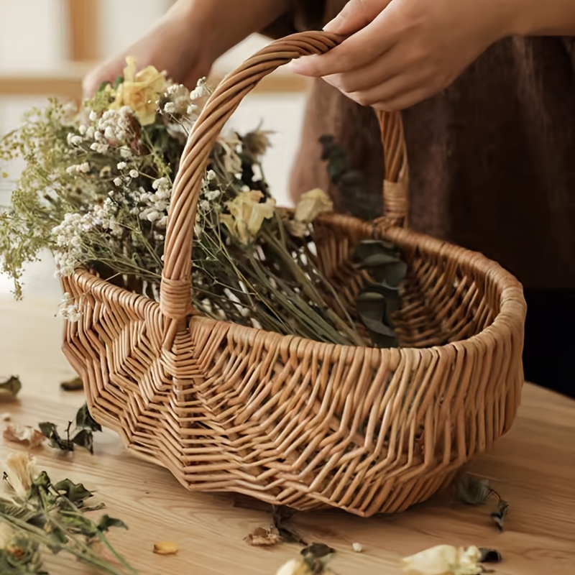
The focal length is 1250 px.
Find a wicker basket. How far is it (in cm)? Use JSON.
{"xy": [297, 381], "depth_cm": 93.7}
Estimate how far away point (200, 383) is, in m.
0.972
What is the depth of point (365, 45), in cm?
98.6
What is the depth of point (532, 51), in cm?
122.5
